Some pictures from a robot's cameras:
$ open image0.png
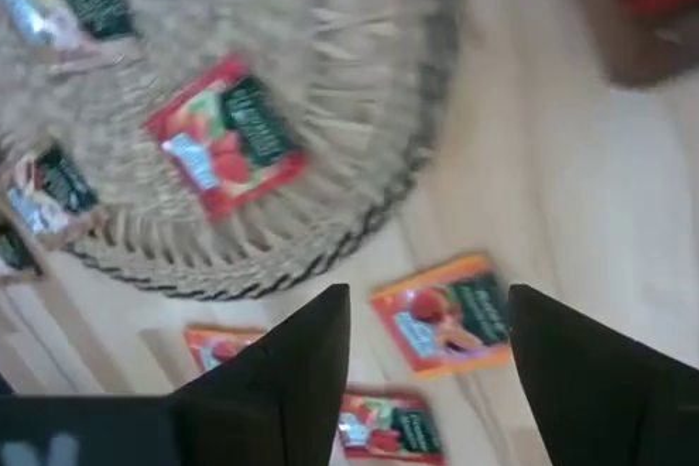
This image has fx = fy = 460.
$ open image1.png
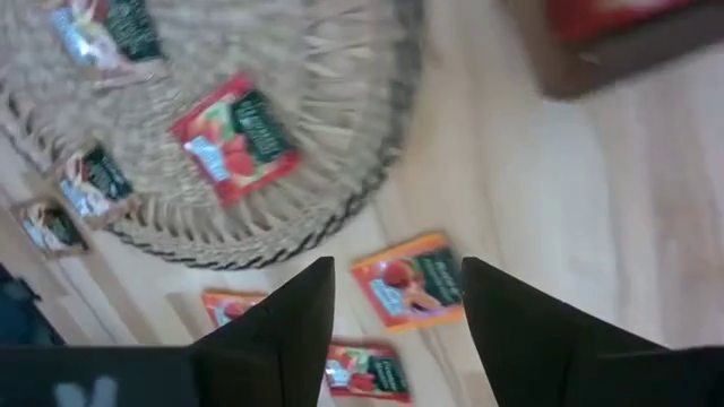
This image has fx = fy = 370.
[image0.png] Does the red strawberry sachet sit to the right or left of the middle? Left
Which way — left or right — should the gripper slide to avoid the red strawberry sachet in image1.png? Right
